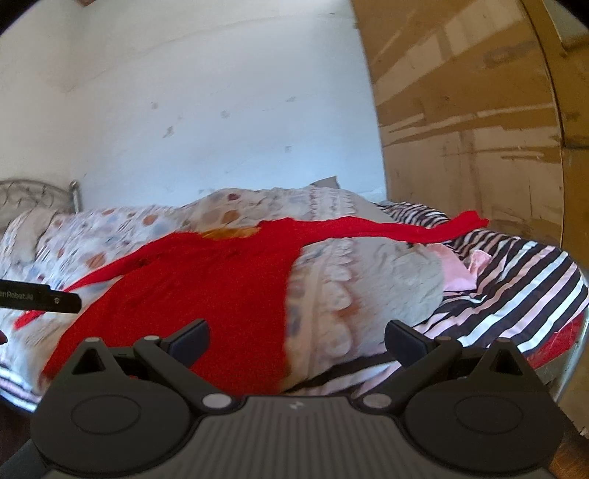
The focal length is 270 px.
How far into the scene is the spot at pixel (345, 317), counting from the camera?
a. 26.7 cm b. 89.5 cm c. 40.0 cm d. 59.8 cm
a.
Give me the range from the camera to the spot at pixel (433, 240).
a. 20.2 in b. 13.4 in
a.
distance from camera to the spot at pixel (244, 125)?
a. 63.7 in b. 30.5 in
a.
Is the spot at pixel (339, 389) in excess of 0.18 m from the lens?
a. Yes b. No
a.
